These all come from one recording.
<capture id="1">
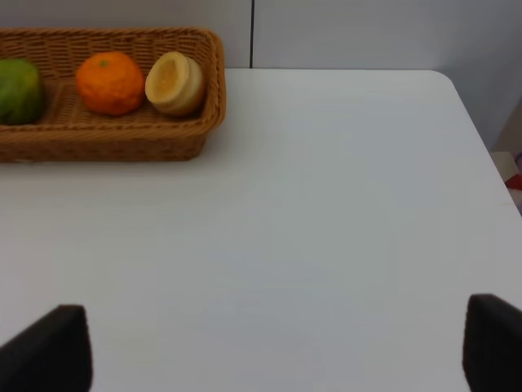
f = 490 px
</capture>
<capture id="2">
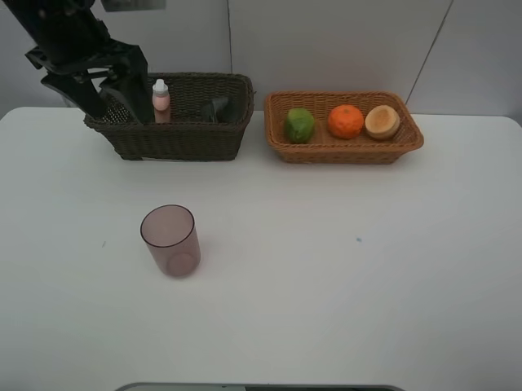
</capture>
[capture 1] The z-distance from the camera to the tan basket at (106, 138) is four hundred eighty-three millimetres.
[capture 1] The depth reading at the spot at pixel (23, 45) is six hundred two millimetres.
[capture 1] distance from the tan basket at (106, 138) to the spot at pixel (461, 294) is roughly three hundred sixty-one millimetres
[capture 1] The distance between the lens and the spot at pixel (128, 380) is three hundred eighty-one millimetres.
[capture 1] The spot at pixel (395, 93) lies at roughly six hundred fifty-eight millimetres from the camera.
